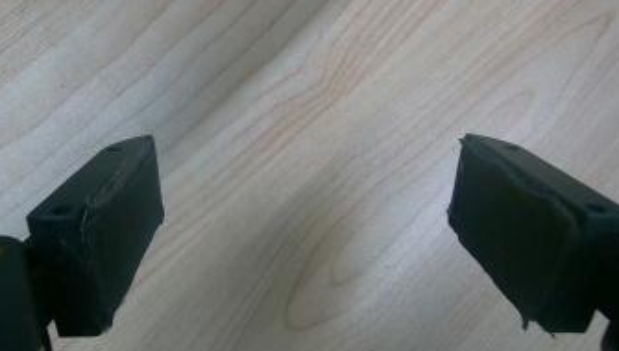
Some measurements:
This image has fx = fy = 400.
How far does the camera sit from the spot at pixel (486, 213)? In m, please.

0.093 meters

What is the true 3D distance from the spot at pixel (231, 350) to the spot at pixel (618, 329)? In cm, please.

10.5 centimeters

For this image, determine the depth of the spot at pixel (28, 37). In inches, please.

5.4 inches

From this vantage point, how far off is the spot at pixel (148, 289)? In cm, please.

13.2 centimeters

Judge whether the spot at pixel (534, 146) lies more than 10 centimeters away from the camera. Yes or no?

yes

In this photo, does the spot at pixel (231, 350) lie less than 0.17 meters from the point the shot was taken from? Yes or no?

yes

